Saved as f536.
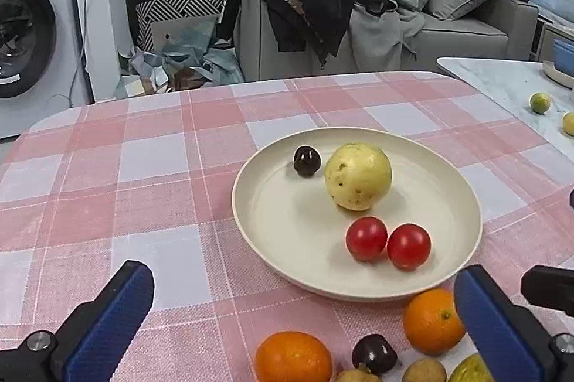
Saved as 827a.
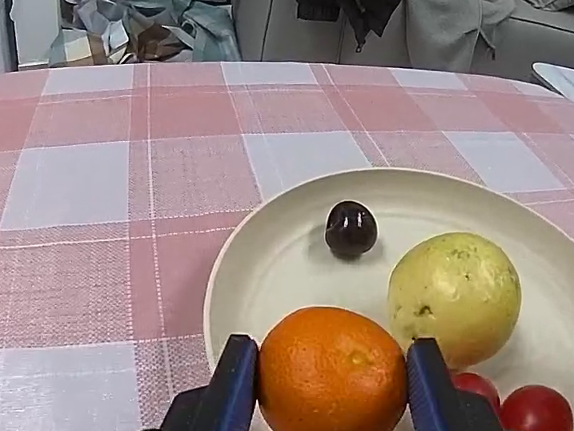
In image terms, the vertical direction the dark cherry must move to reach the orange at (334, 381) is down.
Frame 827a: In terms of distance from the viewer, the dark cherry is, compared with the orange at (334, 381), farther.
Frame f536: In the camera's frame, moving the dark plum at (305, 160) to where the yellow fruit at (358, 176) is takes 3.7 cm right, 1.2 cm down and 6.4 cm back.
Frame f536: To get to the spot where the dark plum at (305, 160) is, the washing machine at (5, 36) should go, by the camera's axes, 120.9 cm right, 50.2 cm down and 70.4 cm back.
